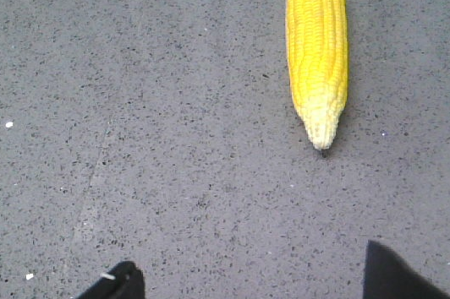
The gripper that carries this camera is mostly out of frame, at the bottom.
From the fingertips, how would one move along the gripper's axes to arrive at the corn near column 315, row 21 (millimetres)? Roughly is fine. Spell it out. right by forty-nine millimetres, up by sixty-eight millimetres and forward by two hundred fifty-six millimetres
